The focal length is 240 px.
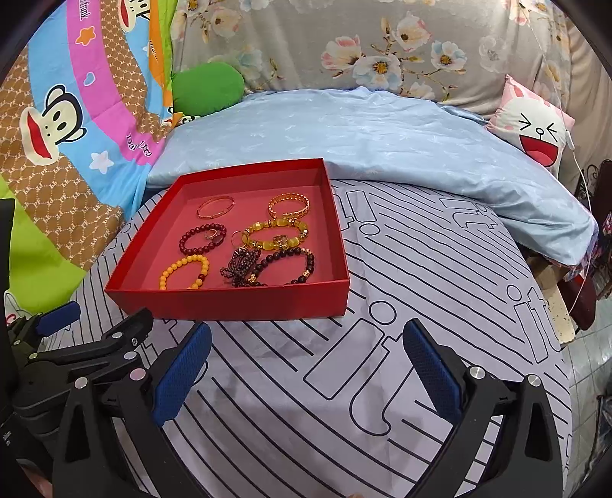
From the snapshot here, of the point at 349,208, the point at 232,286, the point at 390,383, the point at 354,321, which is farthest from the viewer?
the point at 349,208

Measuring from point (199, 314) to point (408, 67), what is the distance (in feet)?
3.796

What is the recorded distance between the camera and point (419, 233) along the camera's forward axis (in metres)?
0.277

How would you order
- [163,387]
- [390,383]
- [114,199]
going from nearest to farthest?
[163,387]
[390,383]
[114,199]

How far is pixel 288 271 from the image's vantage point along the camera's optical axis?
245 mm

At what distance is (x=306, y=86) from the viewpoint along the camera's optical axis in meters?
0.881

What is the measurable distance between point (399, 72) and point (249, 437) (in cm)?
121.8

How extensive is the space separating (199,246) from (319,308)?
0.600 feet

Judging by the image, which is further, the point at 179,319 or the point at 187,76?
the point at 187,76

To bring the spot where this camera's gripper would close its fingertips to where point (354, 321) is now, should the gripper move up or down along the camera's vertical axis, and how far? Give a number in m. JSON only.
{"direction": "down", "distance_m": 0.020}

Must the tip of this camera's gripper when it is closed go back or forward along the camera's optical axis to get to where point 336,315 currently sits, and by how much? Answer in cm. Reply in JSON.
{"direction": "forward", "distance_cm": 7.4}

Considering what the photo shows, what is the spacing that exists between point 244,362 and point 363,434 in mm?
112

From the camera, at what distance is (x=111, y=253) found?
285 mm

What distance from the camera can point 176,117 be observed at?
2.211 ft

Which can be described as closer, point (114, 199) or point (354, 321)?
point (354, 321)

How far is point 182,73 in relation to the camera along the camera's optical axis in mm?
687

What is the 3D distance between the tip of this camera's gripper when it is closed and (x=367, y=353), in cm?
8.1

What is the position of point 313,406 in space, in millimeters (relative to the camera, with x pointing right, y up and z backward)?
(4, -111, -153)

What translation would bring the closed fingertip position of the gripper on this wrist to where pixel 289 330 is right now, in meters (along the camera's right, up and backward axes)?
(-0.016, -0.026, -0.070)

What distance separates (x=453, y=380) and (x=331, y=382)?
120 mm

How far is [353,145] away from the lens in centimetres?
40.6

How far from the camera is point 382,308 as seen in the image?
20.8 centimetres

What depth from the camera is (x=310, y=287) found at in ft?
0.561

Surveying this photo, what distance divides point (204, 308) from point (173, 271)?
98mm

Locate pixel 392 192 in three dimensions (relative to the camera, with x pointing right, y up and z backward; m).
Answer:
(0.133, 0.103, -0.345)

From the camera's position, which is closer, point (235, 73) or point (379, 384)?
point (379, 384)

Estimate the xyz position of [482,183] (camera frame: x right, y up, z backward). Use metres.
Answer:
(0.315, 0.134, -0.325)
